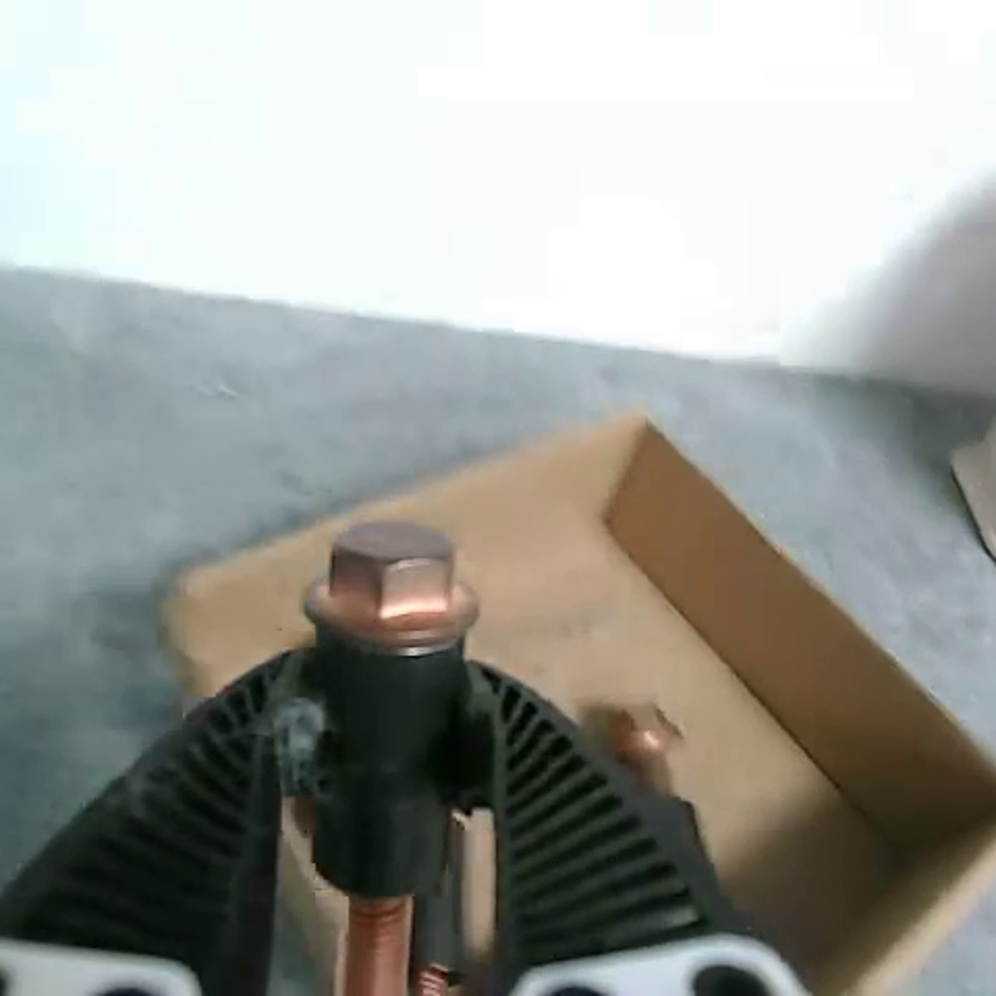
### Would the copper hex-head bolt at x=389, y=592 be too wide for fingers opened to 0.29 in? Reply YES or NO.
YES

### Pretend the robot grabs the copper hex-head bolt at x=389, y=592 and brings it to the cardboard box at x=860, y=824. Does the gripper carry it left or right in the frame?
Right

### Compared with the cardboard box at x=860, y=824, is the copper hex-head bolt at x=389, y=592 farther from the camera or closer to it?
Closer

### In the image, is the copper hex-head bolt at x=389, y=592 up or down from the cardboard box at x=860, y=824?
Up

